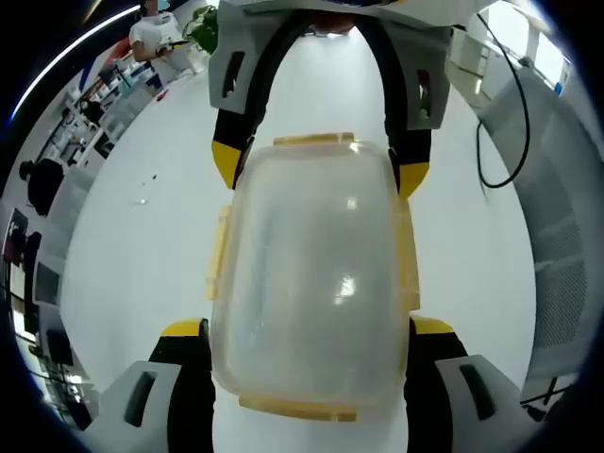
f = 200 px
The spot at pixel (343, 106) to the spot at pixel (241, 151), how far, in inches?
8.9in.

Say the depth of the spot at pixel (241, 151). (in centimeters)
11.8cm.

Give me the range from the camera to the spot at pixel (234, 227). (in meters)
0.178m.

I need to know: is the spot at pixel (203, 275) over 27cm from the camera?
No.

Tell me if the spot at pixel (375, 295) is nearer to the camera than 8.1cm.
No.

